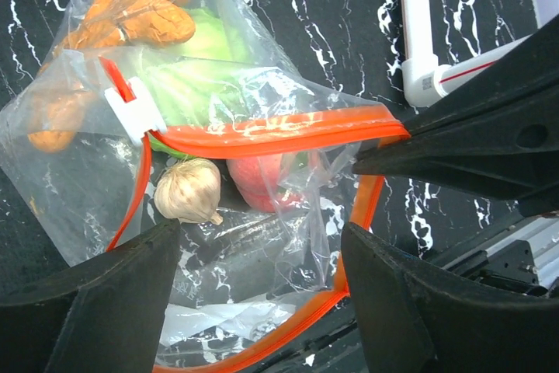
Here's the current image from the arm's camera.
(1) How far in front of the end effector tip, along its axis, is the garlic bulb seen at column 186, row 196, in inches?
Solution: around 1.9 inches
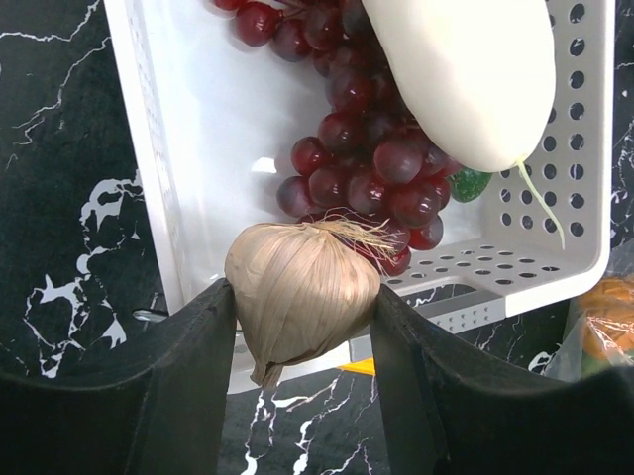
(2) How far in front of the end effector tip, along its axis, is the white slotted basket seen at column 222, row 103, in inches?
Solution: around 4.4 inches
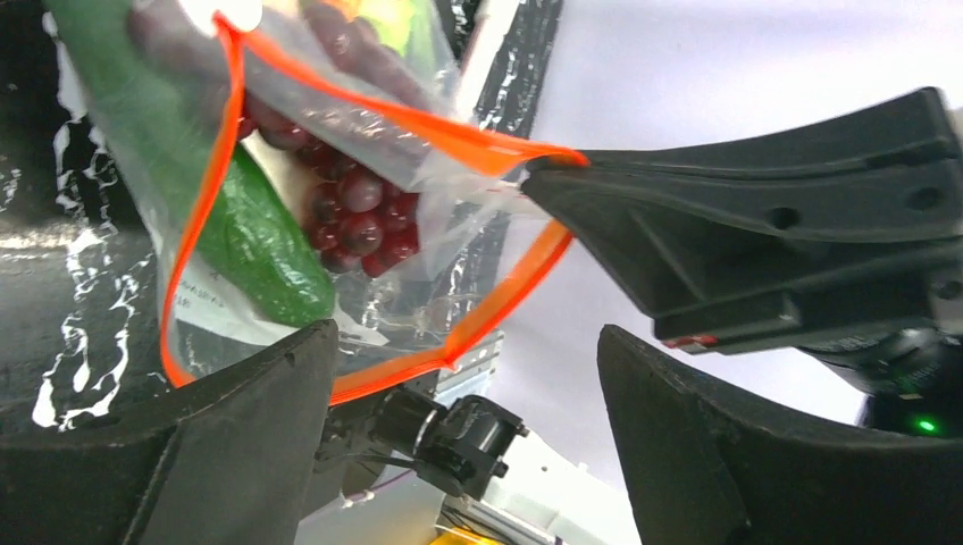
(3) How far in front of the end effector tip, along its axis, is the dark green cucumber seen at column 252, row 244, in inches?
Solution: around 2.2 inches
